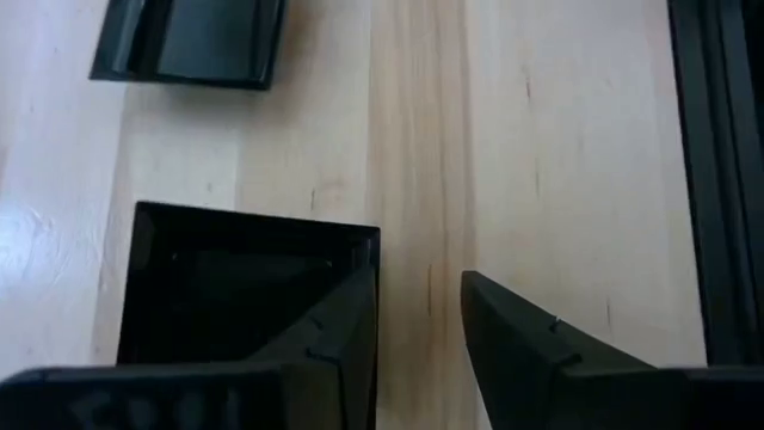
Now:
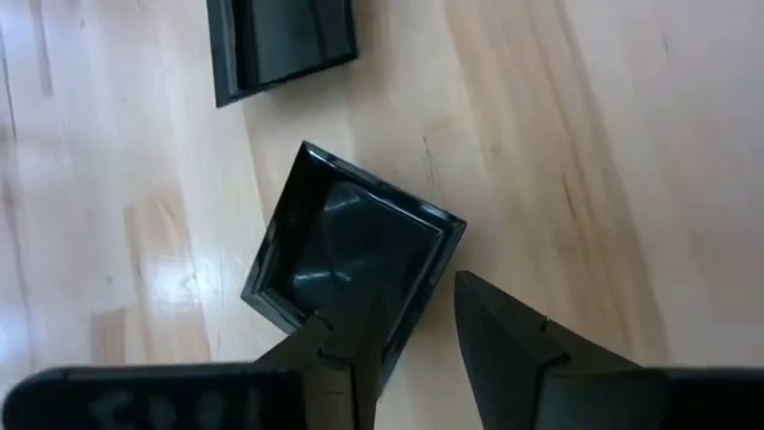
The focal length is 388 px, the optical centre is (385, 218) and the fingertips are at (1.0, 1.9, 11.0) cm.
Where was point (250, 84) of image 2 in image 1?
[143, 68]
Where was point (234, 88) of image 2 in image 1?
[121, 66]
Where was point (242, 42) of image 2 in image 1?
[151, 22]
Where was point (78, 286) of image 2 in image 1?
out of view
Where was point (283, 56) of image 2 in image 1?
[195, 56]
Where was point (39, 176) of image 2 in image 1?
out of view
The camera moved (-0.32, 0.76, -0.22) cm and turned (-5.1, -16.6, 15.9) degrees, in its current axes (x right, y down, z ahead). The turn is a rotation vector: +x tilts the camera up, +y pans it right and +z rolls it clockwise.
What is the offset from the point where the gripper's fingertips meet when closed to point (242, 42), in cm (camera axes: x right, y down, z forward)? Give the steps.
Match in image 1: (151, 22)
Lens distortion: small
Without the rotation = (151, 22) rotated by (5.1, 16.6, -15.9) degrees = (235, 59)
Disparity in y = 59 - 42 = 17 px
Pixels from centre = 59 - 218 = -159 px
Depth = (focal length × move down - pixels from centre × move ahead) / disparity = (388 × 0.76 - (-159) × (-0.22)) / 17 = (294.88 - 34.98) / 17 = 259.9 / 17 = 15.3 cm
Right of the camera = (x - centre x) × depth / focal length = (242 - 385) × 15.3 / 388 = -5.6 cm
Down from the camera = (y - centre y) × depth / focal length = (42 - 218) × 15.3 / 388 = -6.9 cm
From the fingertips = (right, down, depth) - fingertips = (-5.6, -6.9, 15.3) - (1.0, 1.9, 11.0) = (-6.6, -8.8, 4.3) cm
Would closing now pinch that exact spot? no
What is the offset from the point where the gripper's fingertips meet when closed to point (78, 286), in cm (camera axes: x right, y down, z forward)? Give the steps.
Match in image 1: out of view, so can't triangulate
Estimated depth ≈ 20.4 cm
Right of the camera ≈ -16.4 cm
Down from the camera ≈ 3.6 cm
From the fingertips = (right, down, depth) - fingertips = (-16.4, 3.6, 20.4) - (1.0, 1.9, 11.0) = (-17.4, 1.7, 9.4) cm
Would closing now pinch that exact spot? no
